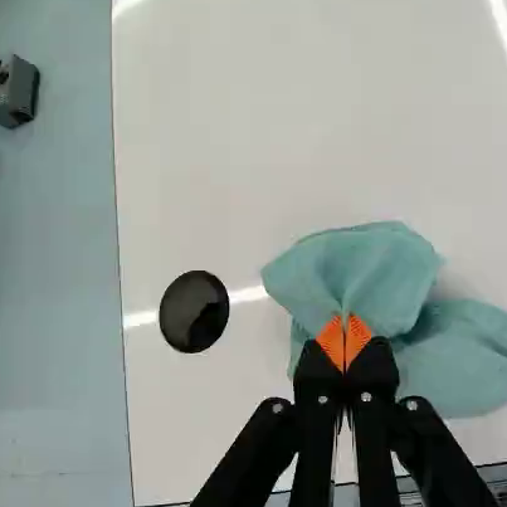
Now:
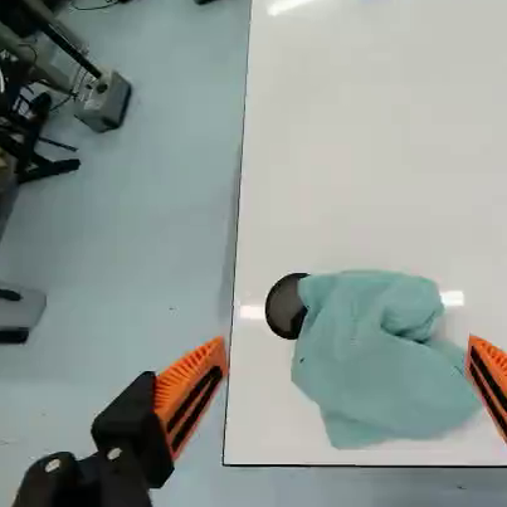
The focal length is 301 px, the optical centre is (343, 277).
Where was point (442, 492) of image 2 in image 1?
hidden
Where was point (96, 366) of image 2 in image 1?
[58, 384]
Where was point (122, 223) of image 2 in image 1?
[54, 227]
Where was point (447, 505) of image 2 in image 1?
hidden
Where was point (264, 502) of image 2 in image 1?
hidden
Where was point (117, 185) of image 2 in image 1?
[40, 185]
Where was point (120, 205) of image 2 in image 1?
[47, 208]
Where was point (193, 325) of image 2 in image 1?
hidden
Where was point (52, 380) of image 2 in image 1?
[16, 405]
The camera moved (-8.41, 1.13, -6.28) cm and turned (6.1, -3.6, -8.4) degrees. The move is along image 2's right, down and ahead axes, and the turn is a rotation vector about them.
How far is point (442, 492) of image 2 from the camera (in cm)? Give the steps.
In image 1: hidden, so can't triangulate
Depth by eye ≈ 89.6 cm
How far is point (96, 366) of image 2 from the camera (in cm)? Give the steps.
In image 1: (58, 384)
Lens distortion: too large to triangulate
Depth by eye ≈ 137.7 cm
